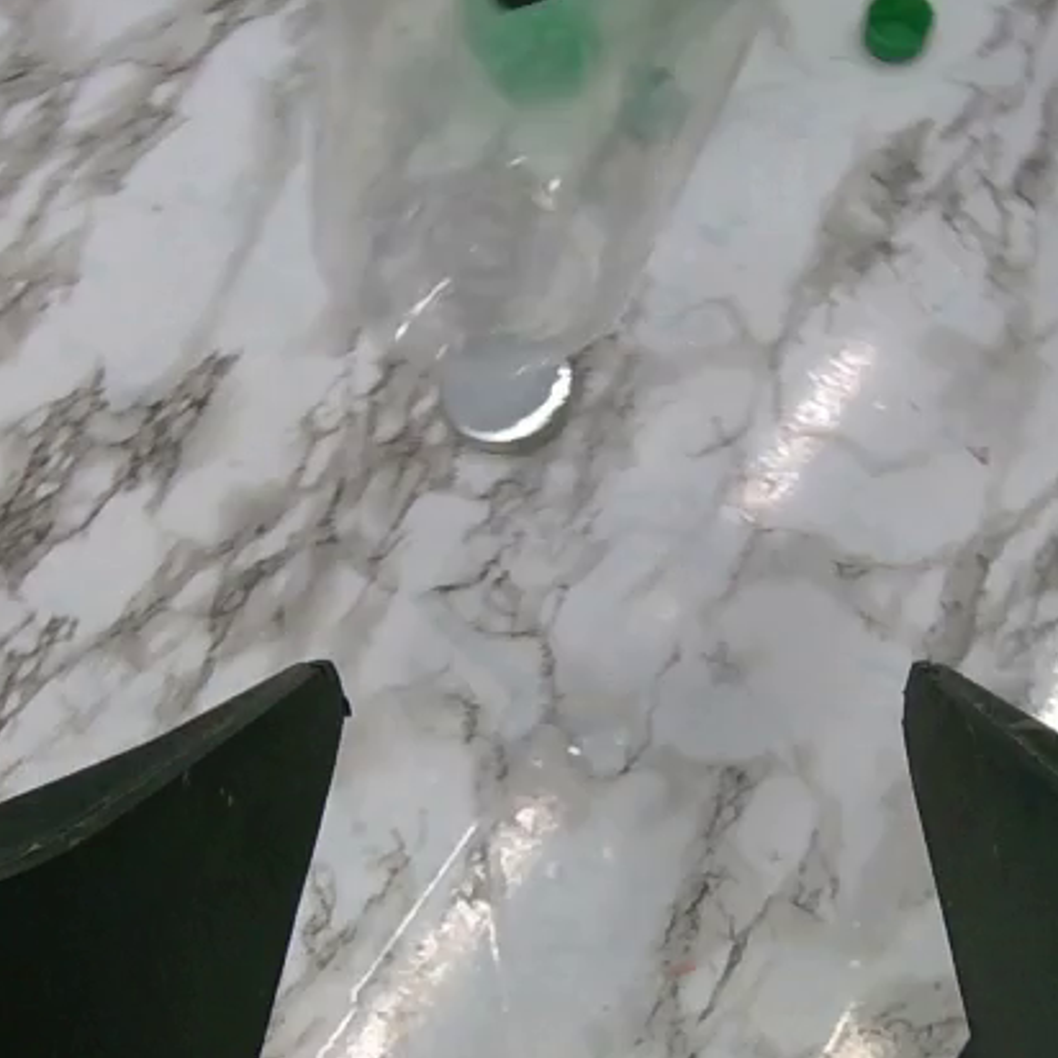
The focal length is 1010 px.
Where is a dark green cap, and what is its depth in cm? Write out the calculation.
Position in the image: (897, 16)
Edge pixels: (865, 21), (931, 30)
Span in the image = √((931 - 865)² + (30 - 21)²) = 67 px
Actual span ≈ 2.9 cm
Depth = focal length × actual span / span in the image = 1010 × 2.9 / 67 = 43.7 cm
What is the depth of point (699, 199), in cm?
42.2
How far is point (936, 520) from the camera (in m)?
0.383
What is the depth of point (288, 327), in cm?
41.1
